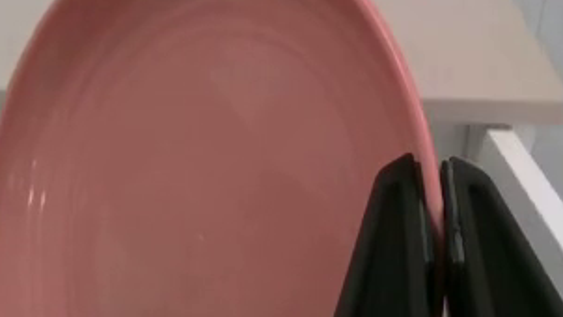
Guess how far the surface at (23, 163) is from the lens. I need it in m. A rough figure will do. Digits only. 0.20
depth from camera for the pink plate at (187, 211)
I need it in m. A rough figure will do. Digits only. 0.18
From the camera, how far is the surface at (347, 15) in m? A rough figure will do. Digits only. 0.14
